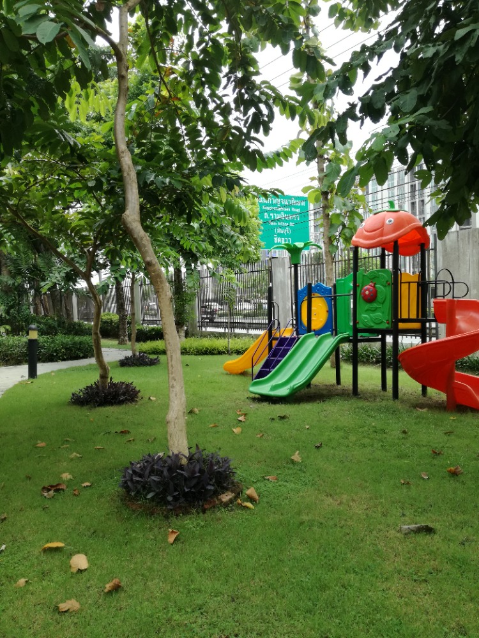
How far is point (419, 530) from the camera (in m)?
3.180
